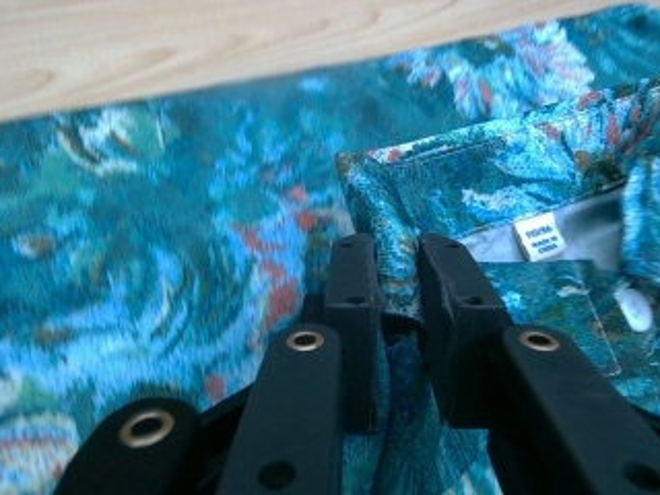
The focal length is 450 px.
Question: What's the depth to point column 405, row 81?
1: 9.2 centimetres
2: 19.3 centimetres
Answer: 2: 19.3 centimetres

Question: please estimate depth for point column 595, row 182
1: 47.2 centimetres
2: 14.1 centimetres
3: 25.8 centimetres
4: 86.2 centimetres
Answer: 2: 14.1 centimetres

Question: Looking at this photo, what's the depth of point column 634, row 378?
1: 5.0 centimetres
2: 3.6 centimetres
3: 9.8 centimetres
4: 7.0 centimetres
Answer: 3: 9.8 centimetres

